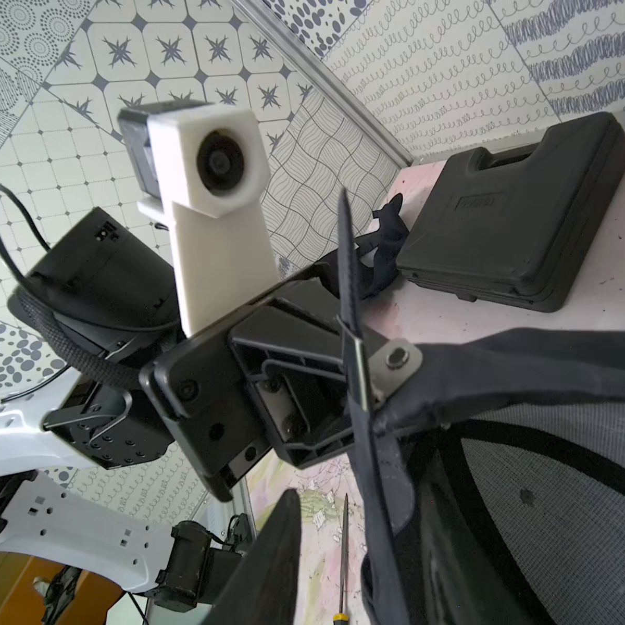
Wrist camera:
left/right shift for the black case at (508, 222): right: 6.2 inches
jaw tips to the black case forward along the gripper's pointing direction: 12.0 inches
